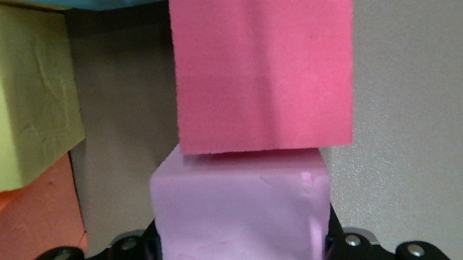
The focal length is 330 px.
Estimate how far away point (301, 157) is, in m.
0.12
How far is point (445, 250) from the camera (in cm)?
18.9
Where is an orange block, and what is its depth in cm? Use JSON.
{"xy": [38, 216], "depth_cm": 14.3}
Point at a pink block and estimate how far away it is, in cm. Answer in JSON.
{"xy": [263, 37], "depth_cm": 10.8}
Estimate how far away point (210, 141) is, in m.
0.11
